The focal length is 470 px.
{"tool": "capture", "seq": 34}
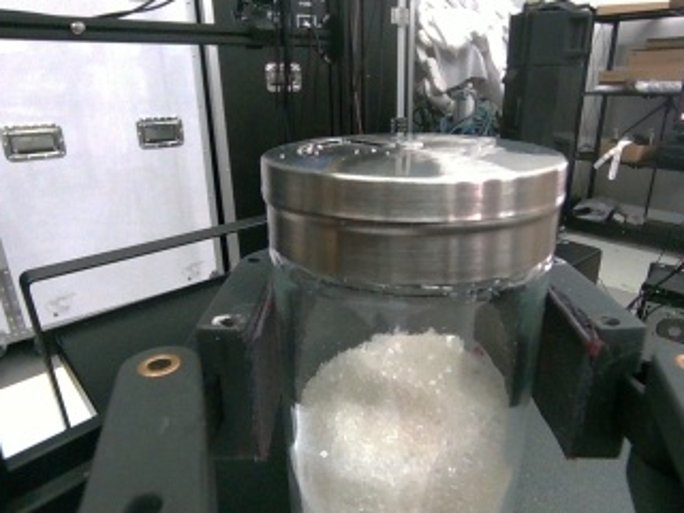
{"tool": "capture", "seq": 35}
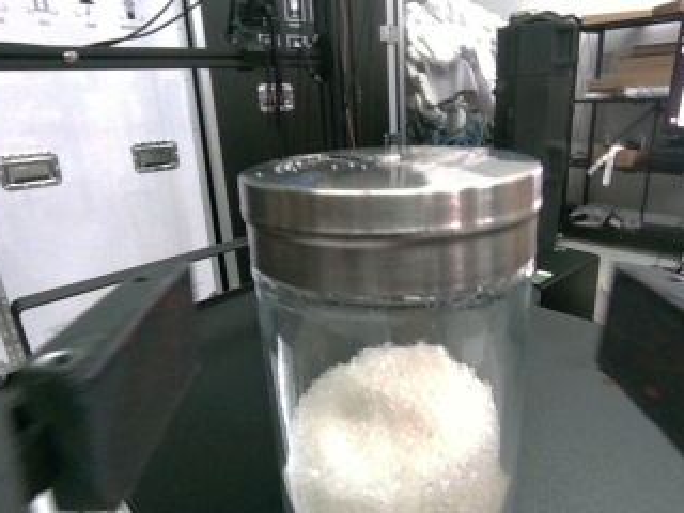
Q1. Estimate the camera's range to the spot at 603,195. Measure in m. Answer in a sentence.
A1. Measured from the camera, the spot at 603,195 is 2.87 m away.

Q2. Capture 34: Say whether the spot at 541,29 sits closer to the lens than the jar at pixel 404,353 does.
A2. no

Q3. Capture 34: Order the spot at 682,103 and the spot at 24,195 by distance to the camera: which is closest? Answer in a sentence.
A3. The spot at 682,103 and the spot at 24,195 differ in depth, and the closer of them is the spot at 682,103.

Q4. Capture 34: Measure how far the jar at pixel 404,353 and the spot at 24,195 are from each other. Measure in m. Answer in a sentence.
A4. The jar at pixel 404,353 and the spot at 24,195 sit about 1.74 m from each other.

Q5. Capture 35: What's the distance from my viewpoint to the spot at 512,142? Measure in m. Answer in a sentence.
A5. The depth of the spot at 512,142 is 2.15 m.

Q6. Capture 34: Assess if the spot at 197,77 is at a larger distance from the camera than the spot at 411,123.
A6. no

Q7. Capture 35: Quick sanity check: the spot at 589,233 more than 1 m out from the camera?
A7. yes

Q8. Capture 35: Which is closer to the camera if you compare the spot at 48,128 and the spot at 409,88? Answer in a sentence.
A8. Looking at the spot at 48,128 and the spot at 409,88, what sits nearer the lens is the spot at 48,128.

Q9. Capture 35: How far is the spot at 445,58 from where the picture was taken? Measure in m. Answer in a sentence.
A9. The spot at 445,58 appears at a camera distance of 2.41 m.

